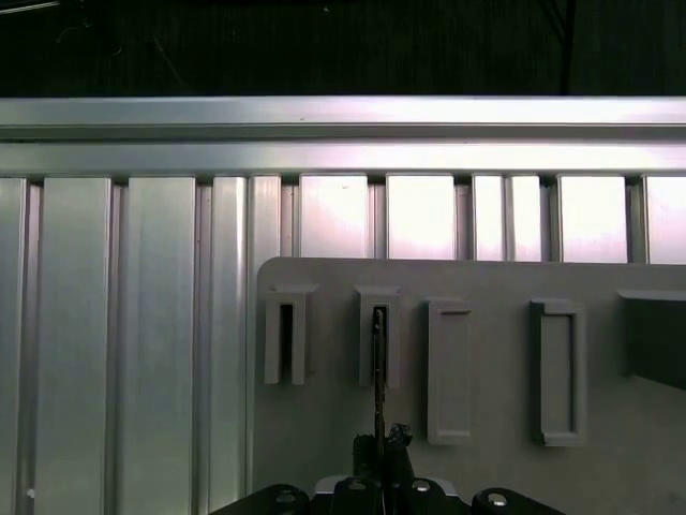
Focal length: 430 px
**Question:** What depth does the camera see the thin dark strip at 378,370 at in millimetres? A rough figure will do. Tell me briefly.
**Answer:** I'd say 163 millimeters.

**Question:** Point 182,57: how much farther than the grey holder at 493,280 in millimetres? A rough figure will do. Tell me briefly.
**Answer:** Depth difference is 826 millimeters.

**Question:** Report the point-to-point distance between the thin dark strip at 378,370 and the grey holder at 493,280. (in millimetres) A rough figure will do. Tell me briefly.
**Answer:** Best guess: 66 millimeters.

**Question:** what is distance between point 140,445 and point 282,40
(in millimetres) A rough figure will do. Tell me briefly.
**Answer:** Best guess: 1030 millimeters.

